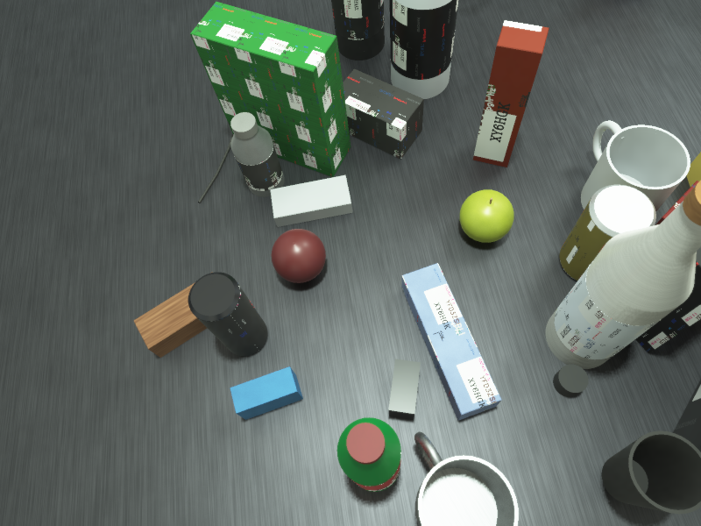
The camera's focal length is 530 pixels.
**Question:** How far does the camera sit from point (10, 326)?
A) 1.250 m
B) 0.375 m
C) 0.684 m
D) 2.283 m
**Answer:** C

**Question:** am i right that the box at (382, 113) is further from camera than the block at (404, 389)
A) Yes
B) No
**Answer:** A

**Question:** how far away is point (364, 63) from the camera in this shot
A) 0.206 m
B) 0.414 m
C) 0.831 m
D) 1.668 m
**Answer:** C

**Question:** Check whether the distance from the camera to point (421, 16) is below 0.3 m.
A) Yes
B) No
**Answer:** B

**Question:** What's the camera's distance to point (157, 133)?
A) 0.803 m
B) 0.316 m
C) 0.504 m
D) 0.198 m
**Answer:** A

